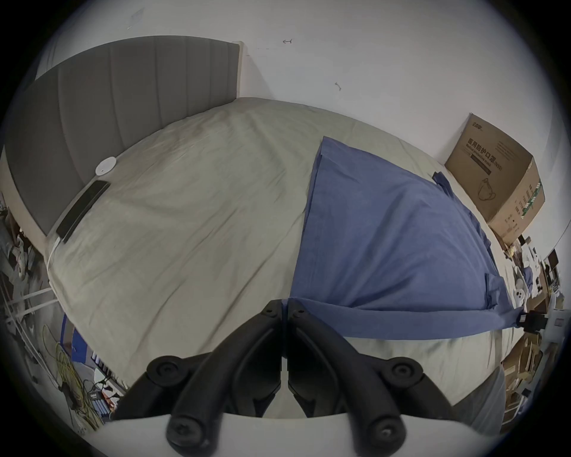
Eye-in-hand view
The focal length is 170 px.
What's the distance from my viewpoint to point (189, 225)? I'd estimate 18 centimeters.
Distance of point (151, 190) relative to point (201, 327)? It's about 23 centimeters.
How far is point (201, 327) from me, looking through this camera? Approximately 12 centimeters.
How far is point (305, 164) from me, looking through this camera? 31 centimeters or so.
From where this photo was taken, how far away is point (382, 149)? Close to 50 centimeters.
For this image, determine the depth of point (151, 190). Maybe 21 centimeters.
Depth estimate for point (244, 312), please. Close to 14 centimeters.
